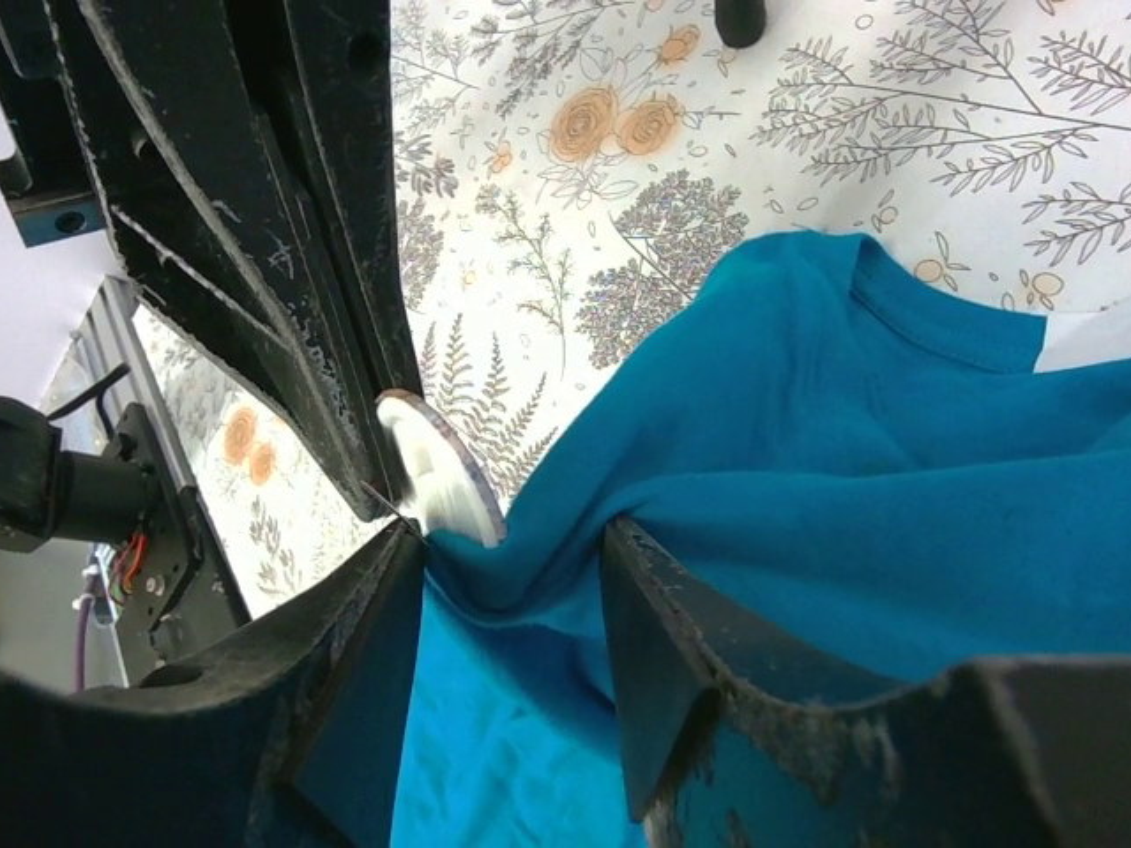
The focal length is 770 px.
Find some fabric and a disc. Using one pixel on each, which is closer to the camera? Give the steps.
Fabric: pixel (946, 504), depth ~ 16.8 cm
Disc: pixel (453, 499), depth ~ 13.2 cm
Comparison: 13.2 < 16.8
Answer: disc
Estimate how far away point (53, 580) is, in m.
0.674
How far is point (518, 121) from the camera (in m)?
0.401
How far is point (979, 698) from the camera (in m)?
0.033
